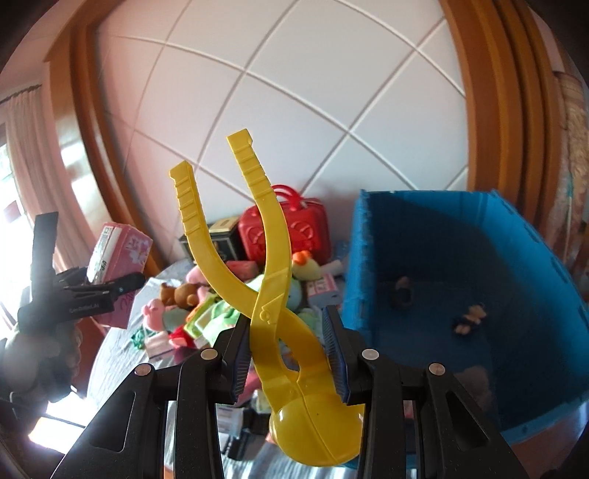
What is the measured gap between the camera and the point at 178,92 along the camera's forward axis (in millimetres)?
654

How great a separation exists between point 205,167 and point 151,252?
560 millimetres

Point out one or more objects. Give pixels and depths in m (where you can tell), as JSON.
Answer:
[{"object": "yellow snowball tongs toy", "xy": [272, 280], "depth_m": 0.096}, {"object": "round table", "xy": [118, 354], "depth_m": 0.611}, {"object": "blue container", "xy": [434, 265], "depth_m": 0.592}, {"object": "red case", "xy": [295, 232]}]

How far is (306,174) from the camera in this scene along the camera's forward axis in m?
0.79

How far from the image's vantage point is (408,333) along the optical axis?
502 mm

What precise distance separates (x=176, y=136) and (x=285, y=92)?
0.48m

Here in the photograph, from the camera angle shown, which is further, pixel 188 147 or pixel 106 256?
pixel 188 147

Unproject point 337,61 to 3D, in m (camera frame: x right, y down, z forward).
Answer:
(0.150, -0.617, 0.533)

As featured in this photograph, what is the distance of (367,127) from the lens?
0.65 metres

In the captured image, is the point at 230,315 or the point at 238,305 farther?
the point at 230,315

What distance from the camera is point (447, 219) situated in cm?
51.6

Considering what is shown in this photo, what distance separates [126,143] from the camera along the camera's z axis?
2.603 feet

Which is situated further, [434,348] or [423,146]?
[423,146]

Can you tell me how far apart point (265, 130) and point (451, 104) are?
26.97 inches

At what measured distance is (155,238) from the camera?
3.569ft

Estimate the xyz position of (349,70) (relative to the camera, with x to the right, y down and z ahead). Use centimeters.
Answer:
(18.9, -58.7, 54.5)

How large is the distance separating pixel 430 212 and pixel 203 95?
868 mm

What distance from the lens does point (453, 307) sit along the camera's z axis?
515mm
